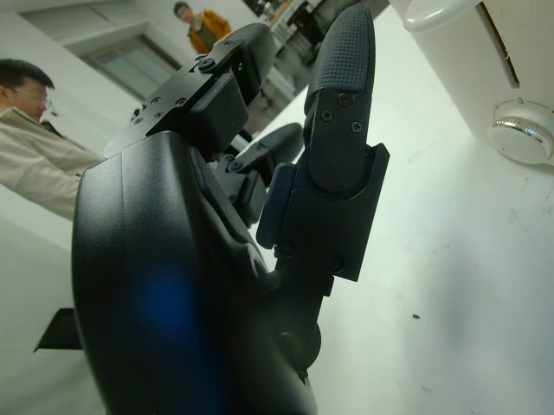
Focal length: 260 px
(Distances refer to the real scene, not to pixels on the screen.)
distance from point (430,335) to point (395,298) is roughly 3 cm
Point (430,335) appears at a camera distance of 13 cm.
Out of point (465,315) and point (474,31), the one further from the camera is point (465,315).
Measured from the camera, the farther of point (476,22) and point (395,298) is point (395,298).
